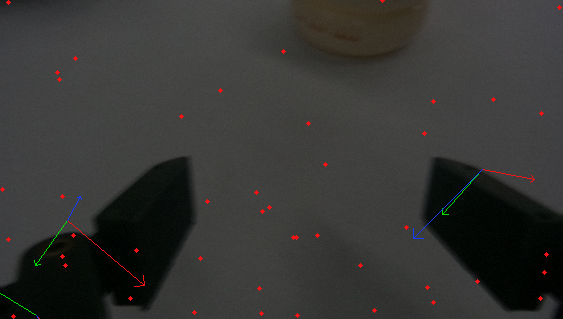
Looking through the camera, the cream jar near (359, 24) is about 187 mm away.
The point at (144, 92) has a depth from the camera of 201 mm.
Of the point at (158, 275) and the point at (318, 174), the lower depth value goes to the point at (158, 275).
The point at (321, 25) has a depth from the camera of 195 mm.
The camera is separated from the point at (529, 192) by 149 mm.
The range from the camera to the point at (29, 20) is 258 mm.
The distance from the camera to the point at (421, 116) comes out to 180 mm.
